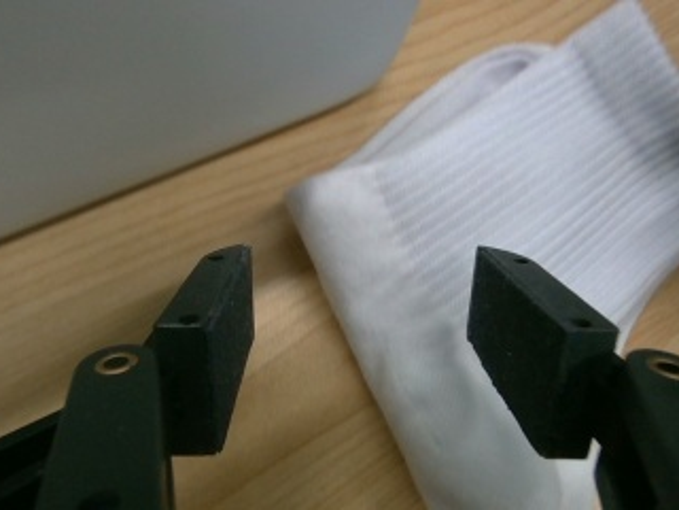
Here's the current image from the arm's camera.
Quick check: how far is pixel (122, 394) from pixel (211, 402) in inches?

They're about 0.7 inches apart.

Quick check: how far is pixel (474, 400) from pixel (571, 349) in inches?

They're about 3.4 inches apart.

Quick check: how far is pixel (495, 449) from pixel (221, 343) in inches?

They're about 4.4 inches apart.

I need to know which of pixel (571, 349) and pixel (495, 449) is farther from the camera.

Probably pixel (495, 449).

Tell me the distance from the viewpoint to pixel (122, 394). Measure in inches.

Somewhere near 2.4 inches.

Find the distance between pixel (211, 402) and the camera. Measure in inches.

Roughly 2.9 inches from the viewpoint.

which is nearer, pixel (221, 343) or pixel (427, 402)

Pixel (221, 343) is nearer the lens.

